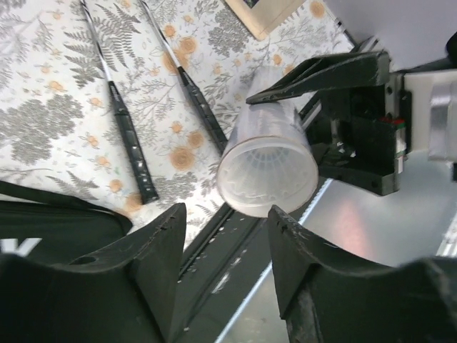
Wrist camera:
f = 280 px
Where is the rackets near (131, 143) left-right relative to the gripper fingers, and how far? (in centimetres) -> For the rackets near (131, 143): 15 centimetres to the left.
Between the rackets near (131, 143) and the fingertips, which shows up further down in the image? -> The fingertips are further down in the image.
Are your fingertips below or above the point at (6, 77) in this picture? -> The fingertips appear below the point at (6, 77) in the picture.
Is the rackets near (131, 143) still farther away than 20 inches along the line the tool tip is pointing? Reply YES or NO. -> NO.
